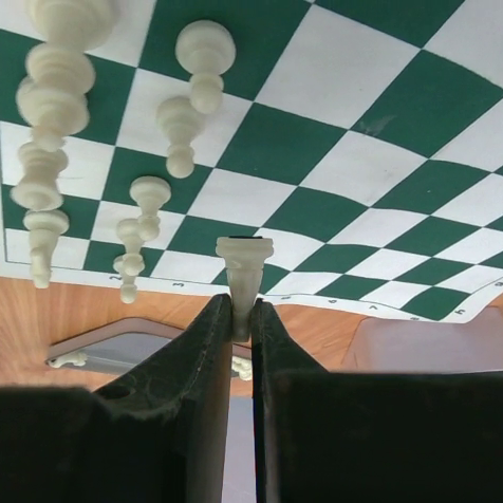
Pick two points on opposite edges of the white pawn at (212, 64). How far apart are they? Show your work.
Physical size: about 1.3 cm
Endpoints: (189, 72), (234, 57)
Size in the image = sqrt((234 - 189)^2 + (72 - 57)^2) = 47 px
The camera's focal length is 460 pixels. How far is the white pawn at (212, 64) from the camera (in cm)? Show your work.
Depth = focal length * physical size / size in the image = 460 * 1.3 / 47 = 12.7 cm
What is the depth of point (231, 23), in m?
0.120
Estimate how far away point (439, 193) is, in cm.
20.2
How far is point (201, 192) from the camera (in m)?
0.190
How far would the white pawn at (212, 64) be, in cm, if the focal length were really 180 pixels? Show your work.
Depth = focal length * physical size / size in the image = 180 * 1.3 / 47 = 5.0 cm
